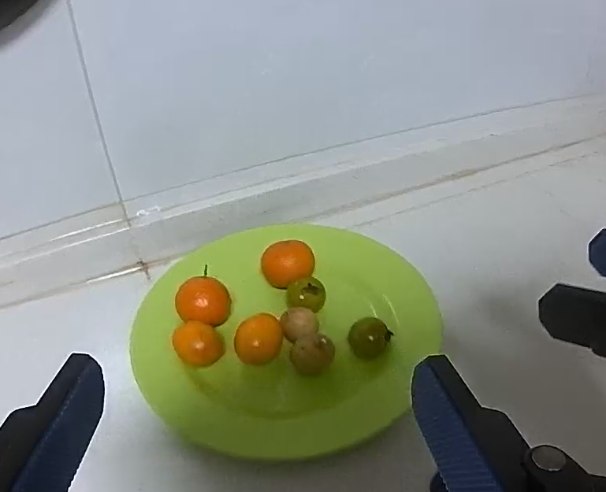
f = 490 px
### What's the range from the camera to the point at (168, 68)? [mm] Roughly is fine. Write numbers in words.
three hundred forty-one millimetres

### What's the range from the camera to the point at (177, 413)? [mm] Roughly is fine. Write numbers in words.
two hundred seventy-seven millimetres

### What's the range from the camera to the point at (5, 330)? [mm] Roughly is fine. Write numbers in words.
three hundred fifty-seven millimetres

